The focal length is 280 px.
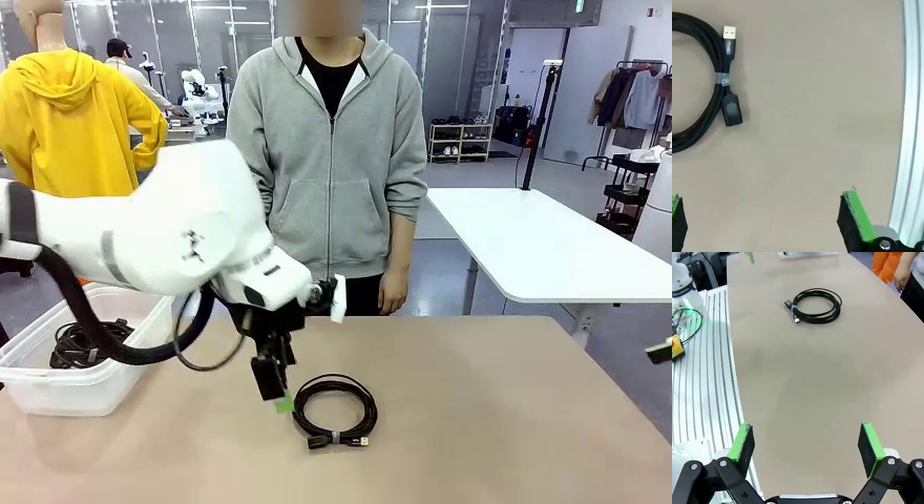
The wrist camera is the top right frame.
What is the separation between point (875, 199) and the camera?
0.319 meters

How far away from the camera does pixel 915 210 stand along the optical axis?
0.501 m

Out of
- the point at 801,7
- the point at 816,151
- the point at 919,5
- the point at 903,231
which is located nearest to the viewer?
the point at 801,7

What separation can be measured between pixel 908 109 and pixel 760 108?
289mm

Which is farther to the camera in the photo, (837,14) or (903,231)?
(903,231)

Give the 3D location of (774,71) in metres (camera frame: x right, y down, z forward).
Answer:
(-0.024, -0.056, 0.280)

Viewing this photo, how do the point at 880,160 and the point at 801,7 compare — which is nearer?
the point at 801,7

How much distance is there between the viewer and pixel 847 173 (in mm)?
308

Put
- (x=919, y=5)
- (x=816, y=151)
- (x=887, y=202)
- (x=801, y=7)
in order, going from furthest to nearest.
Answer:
(x=919, y=5) → (x=887, y=202) → (x=816, y=151) → (x=801, y=7)

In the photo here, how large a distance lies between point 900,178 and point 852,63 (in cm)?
28.5

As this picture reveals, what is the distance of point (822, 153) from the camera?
0.301 metres

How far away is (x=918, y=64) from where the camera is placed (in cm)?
44.7

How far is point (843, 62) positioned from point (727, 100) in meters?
0.127

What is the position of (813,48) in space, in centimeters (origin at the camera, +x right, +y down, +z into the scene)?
(1.7, -8.0, 28.1)

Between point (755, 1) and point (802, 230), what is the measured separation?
0.263 m

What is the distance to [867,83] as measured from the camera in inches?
11.53

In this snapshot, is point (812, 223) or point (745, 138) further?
point (812, 223)

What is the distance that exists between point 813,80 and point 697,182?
16.9 centimetres

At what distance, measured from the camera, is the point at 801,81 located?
0.285m

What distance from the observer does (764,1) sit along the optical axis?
0.876ft

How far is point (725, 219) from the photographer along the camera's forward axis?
303 mm

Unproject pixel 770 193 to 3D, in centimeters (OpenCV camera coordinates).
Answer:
(-2.9, 7.6, 30.3)

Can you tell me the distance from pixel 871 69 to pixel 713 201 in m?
0.229
